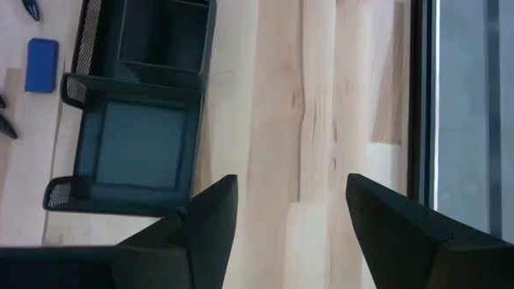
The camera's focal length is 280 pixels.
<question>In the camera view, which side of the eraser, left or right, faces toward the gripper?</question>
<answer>right</answer>
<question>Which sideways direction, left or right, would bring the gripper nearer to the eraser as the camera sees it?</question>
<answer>left</answer>
